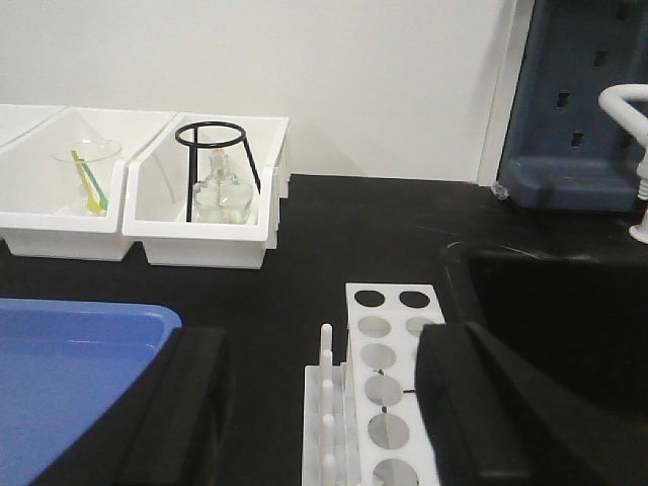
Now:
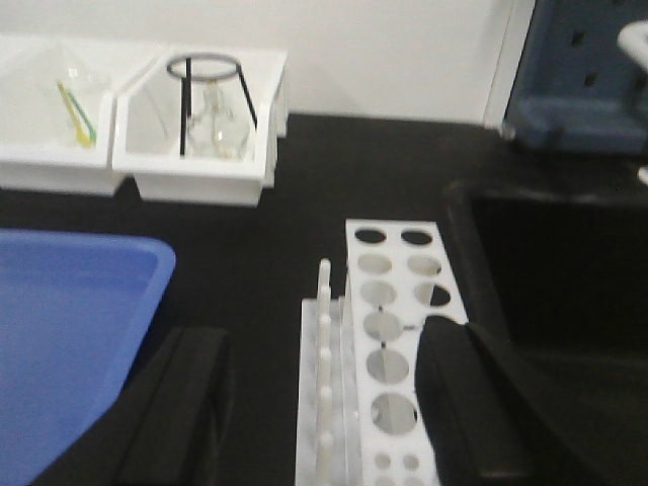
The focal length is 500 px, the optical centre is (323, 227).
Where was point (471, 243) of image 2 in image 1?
[469, 301]
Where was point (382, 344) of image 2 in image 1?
[383, 409]
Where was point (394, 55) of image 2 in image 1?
[389, 120]
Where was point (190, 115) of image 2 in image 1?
[197, 181]
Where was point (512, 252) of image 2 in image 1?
[511, 308]
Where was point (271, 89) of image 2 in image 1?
[274, 154]
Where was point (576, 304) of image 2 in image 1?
[578, 359]
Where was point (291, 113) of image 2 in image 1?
[292, 175]
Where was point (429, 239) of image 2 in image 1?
[427, 301]
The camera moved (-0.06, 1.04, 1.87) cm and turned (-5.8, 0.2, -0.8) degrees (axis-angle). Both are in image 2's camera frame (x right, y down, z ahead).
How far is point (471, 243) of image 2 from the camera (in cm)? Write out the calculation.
In image 1: (469, 301)
Lens distortion: small
Without the rotation = (469, 301) rotated by (5.8, -0.2, 0.8) degrees = (465, 252)
Shift in y = 252 − 243 = 9 px, too small to triangulate
Estimated depth ≈ 51.4 cm
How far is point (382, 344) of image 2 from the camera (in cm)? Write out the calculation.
In image 1: (383, 409)
Lens distortion: small
Without the rotation = (383, 409) rotated by (5.8, -0.2, 0.8) degrees = (377, 354)
Shift in y = 354 − 344 = 10 px
Pixels from centre = 354 − 227 = 127 px
Depth = (focal length × move down − pixels from centre × move ahead) ÷ shift = (500 × 1.04 − 127 × 1.87) ÷ 10 = (520 − 237.49) ÷ 10 = 282.51 ÷ 10 = 28.3 cm
